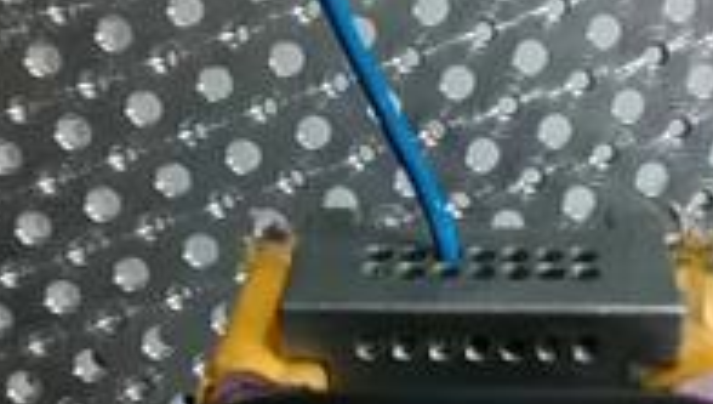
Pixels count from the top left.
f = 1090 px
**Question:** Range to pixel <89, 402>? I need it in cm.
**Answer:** 31.0

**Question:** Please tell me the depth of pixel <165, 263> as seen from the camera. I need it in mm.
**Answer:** 301

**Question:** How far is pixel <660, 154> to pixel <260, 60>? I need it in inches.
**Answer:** 4.2

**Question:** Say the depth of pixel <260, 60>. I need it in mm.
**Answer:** 288

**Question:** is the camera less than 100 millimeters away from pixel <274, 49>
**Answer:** No

